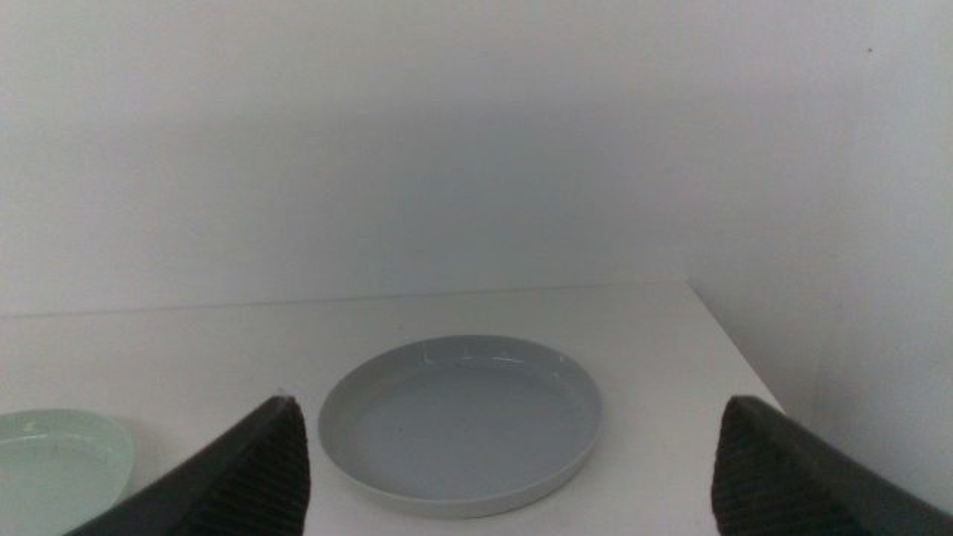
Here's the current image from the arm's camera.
Question: how far from the grey bowl at <463, 422> are the gripper tips right now
Answer in inches. Tell me briefly.
Answer: I'd put it at 14 inches.

Question: In the camera on the hand, the green bowl at <54, 462> is how much up or down from the gripper center line (inches)? Tell me briefly.
Answer: Go 8 inches down.

Question: Need the left-right offset of the green bowl at <54, 462> wrt the fingertips. Answer in inches. Tell me briefly.
Answer: Around 11 inches left.

Question: Going 5 inches along the direction the fingers point: short of the green bowl at <54, 462> still? True or false?
Answer: true

